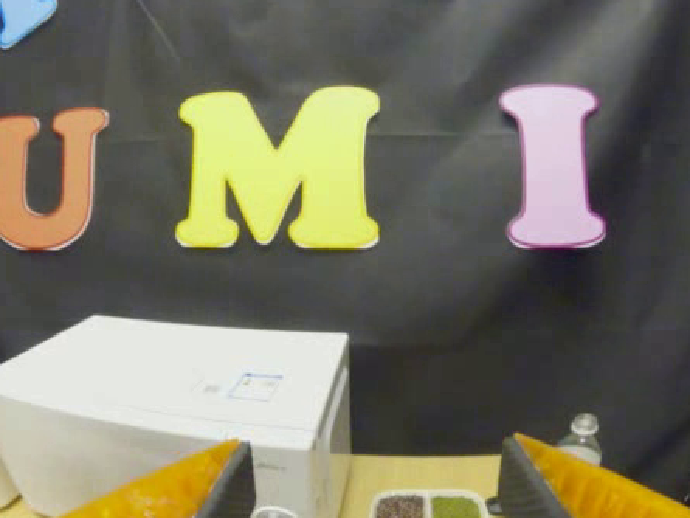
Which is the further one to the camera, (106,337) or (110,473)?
(106,337)

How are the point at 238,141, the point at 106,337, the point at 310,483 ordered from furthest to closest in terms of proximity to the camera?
the point at 238,141
the point at 106,337
the point at 310,483

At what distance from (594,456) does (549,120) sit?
1.931 ft

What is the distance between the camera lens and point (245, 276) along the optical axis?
2.896ft

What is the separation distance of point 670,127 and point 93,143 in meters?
1.067

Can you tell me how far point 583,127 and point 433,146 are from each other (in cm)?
26.1

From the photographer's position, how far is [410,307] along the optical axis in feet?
2.771

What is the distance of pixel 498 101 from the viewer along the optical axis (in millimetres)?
763

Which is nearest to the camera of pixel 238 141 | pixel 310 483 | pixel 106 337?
pixel 310 483

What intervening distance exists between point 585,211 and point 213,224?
25.60 inches

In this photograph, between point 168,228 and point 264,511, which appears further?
point 168,228

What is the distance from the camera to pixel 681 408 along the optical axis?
31.08 inches

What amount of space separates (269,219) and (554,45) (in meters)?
0.610

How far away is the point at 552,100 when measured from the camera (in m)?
0.737

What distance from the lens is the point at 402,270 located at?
0.837m

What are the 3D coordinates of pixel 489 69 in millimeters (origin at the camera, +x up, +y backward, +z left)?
(363, -754, -240)

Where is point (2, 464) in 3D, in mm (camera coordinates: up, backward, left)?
(-328, -515, 488)

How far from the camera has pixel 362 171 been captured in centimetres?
82.7

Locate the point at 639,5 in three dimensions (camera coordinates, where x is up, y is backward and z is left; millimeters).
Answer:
(516, -656, -522)

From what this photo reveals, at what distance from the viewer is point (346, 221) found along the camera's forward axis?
84.4 cm

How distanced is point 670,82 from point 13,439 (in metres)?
1.179

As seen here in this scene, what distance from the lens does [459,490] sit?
0.653m

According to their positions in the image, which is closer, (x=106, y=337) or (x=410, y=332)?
(x=106, y=337)
